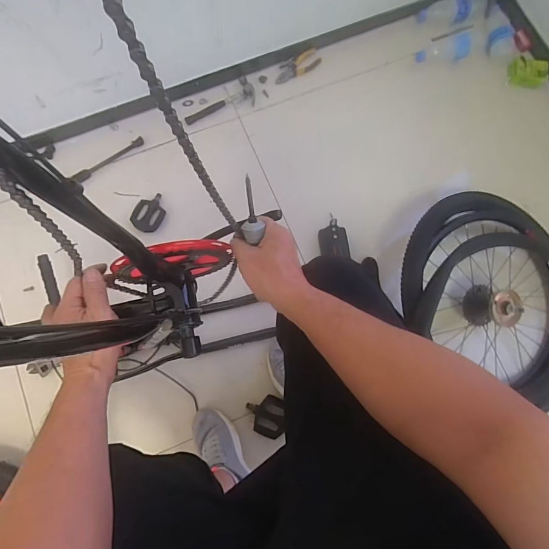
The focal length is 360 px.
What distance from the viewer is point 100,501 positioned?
30.5cm

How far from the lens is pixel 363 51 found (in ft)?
3.500

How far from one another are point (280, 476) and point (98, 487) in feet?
0.608

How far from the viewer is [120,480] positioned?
46.5 centimetres

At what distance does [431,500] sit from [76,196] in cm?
40.9

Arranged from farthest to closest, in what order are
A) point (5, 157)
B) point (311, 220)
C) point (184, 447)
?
point (311, 220) → point (184, 447) → point (5, 157)

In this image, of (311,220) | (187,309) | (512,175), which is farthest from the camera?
(512,175)

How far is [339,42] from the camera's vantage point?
1.122 metres

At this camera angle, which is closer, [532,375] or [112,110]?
[532,375]

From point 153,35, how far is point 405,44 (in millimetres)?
716

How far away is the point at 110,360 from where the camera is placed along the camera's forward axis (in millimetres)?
400

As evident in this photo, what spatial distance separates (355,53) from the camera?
106.2 cm

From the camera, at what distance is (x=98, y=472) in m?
0.321

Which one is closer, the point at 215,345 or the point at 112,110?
the point at 215,345

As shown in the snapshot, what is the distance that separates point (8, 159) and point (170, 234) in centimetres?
75.6

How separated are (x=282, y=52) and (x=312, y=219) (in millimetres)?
554

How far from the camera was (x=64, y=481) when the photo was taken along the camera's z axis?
292mm

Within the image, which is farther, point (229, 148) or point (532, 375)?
point (229, 148)

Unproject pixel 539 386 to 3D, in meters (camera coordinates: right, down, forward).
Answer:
(0.623, 0.264, 0.848)

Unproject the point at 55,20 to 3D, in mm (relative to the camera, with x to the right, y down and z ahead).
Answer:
(-470, -543, 774)

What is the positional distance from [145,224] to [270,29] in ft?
2.208

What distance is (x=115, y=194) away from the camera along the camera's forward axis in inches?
39.66

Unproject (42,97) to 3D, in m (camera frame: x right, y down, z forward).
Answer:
(-0.580, -0.442, 0.902)
